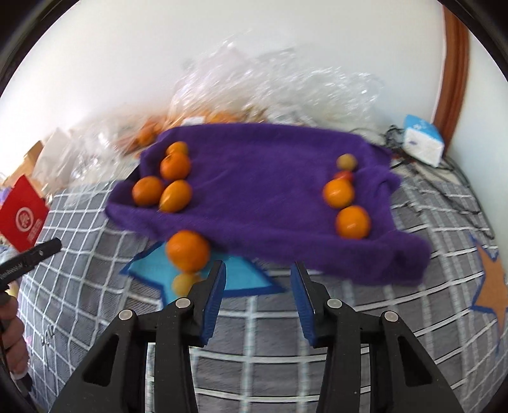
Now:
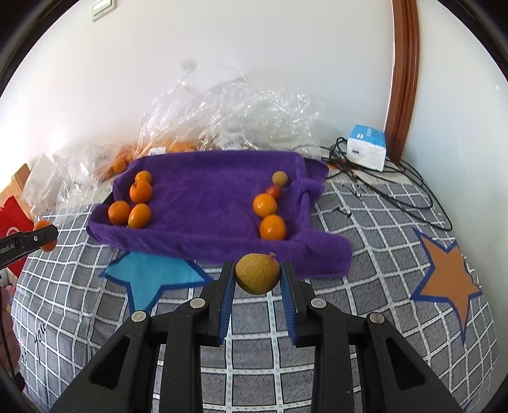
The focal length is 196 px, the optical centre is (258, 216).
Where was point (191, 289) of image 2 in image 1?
[253, 297]
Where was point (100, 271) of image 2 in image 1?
[123, 266]
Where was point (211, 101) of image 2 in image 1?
[258, 70]
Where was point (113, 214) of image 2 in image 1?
[140, 194]
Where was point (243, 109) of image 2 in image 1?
[296, 81]
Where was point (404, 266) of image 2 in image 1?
[466, 273]
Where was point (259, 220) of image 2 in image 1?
[333, 212]
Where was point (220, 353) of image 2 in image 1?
[291, 380]
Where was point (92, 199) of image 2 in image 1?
[113, 175]
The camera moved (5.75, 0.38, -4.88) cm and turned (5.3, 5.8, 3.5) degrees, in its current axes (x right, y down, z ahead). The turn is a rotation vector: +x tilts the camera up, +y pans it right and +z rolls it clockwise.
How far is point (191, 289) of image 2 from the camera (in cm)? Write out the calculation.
Match in image 1: (253, 297)
Lens distortion: too large to triangulate
Estimated depth ≈ 19.7 cm
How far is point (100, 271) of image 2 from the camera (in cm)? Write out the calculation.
Match in image 1: (123, 266)
Lens distortion: too large to triangulate
Estimated depth ≈ 20.3 cm
